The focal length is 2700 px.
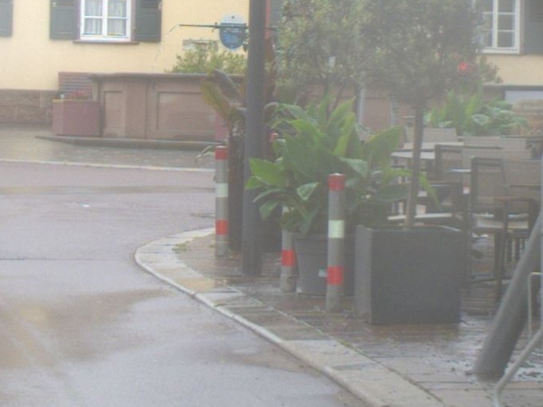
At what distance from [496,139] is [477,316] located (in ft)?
17.8

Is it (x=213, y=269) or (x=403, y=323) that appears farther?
(x=213, y=269)

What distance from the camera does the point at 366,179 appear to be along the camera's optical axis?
15.1 m

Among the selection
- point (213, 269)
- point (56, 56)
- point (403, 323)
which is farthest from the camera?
point (56, 56)

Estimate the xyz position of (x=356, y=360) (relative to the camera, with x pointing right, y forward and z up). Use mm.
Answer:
(414, 13220, -756)

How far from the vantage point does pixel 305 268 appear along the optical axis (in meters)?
16.7

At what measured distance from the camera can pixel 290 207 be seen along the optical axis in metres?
16.4

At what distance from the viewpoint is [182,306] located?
16.1 meters

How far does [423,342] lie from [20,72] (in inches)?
1303

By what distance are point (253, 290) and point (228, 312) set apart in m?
1.61

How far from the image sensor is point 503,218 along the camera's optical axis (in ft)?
57.5

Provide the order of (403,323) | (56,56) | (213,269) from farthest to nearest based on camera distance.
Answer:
(56,56) > (213,269) > (403,323)

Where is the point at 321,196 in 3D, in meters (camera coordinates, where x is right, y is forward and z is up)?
(0.30, 16.12, 0.04)

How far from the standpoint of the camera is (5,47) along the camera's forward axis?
46922mm

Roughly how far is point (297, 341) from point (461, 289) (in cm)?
114

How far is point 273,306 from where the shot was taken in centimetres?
1585

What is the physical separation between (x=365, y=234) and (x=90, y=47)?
32.4 m

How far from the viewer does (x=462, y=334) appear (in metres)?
14.4

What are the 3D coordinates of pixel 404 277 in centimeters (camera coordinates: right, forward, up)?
(72, 1471, -40)

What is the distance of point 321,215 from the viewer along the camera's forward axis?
656 inches

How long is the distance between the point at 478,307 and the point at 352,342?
3.54 ft

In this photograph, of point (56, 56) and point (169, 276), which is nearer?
point (169, 276)
